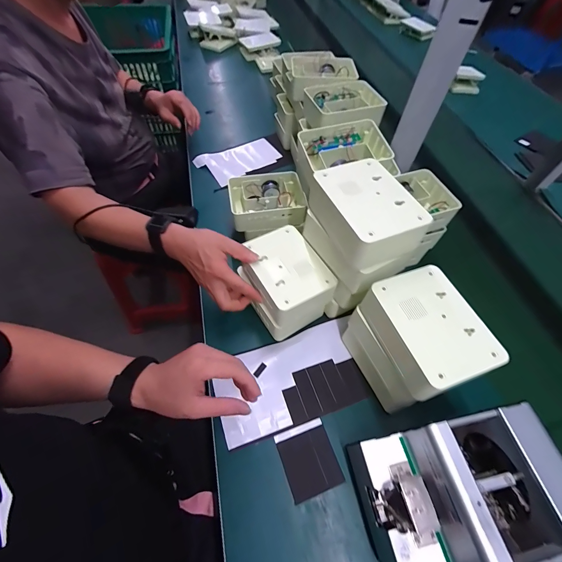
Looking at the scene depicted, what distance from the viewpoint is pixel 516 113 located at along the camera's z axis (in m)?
1.047

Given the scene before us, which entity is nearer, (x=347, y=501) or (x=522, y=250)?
(x=347, y=501)

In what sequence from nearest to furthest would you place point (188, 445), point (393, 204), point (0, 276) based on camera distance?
point (393, 204), point (188, 445), point (0, 276)

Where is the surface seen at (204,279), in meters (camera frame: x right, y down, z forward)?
(-0.119, -0.002, 0.449)

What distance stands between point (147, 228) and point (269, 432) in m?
0.354

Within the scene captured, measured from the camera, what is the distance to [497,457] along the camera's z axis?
0.347 metres

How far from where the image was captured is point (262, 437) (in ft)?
1.364

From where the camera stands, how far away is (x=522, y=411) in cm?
30.8

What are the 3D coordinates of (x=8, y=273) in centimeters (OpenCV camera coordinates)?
(-125.7, -3.5, 134.0)

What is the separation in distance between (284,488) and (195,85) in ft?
3.847

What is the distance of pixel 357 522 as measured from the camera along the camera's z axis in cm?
37.0

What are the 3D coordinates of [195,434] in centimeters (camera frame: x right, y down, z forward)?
(-14.9, 26.6, 50.4)

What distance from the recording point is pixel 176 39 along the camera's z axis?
1.161 m

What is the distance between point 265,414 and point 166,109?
2.378 ft

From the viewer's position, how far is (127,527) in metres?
0.439

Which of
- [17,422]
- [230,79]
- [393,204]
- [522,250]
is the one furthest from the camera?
[230,79]

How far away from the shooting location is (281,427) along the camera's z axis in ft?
1.388

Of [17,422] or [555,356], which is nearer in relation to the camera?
[17,422]

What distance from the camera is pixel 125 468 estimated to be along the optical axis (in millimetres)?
463

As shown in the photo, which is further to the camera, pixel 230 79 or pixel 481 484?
pixel 230 79

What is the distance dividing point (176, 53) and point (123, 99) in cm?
57.8

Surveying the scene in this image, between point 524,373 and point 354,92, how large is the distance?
65.7 centimetres

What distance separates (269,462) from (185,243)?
0.334 m
